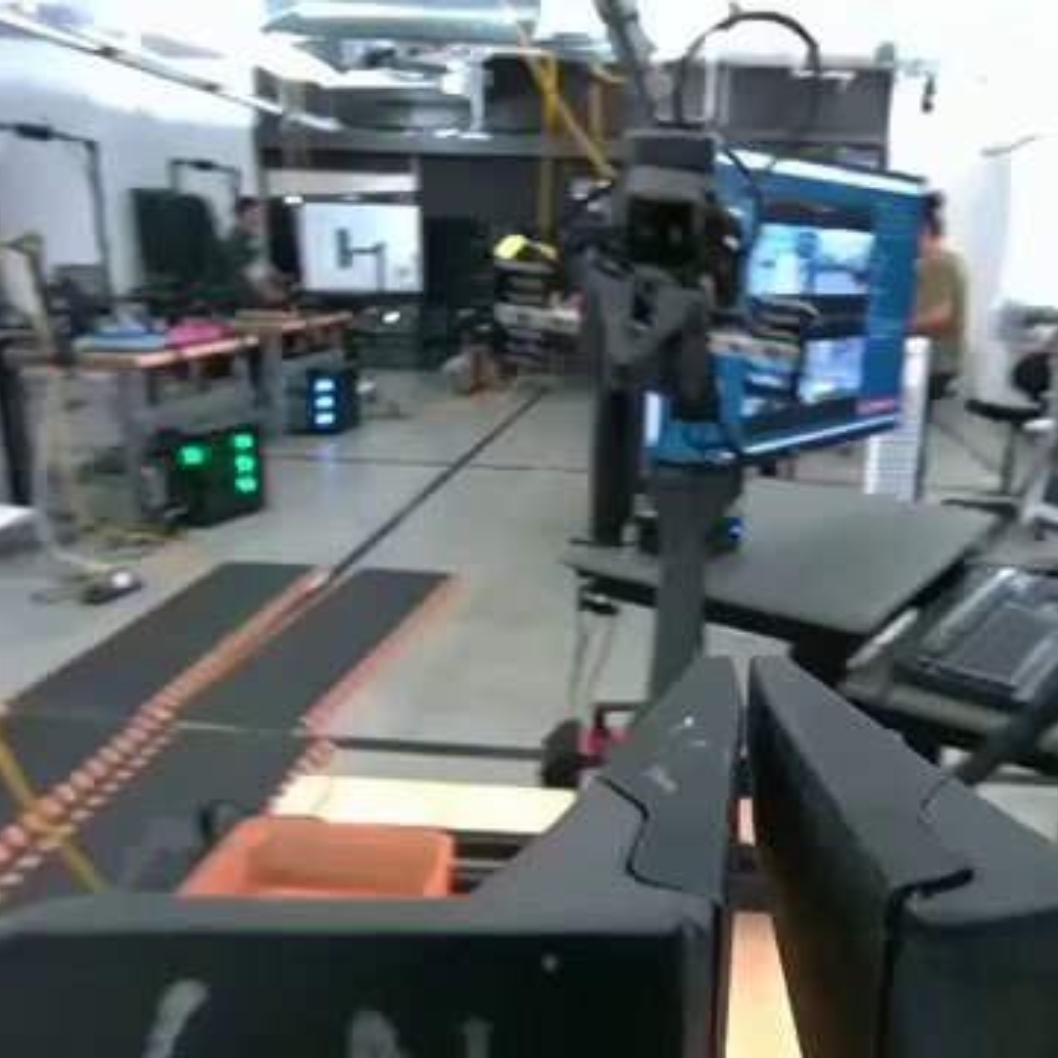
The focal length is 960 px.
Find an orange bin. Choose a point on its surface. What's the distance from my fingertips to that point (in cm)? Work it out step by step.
Where the fingertips would meet: pixel (754, 704), depth ≈ 11.0 cm
Orange bin: pixel (295, 856), depth ≈ 79.6 cm
Ahead = object depth - fingertip depth = 79.6 - 11.0 = 68.6 cm
Right of the fingertips ≈ -32.2 cm
Down from the fingertips ≈ 24.9 cm
Distance = √(ahead² + right² + down²) = √(68.6² + (-32.2)² + 24.9²) = 79.8 cm
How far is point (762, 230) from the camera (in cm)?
124.3
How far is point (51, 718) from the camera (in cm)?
274.7
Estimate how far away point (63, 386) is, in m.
4.19
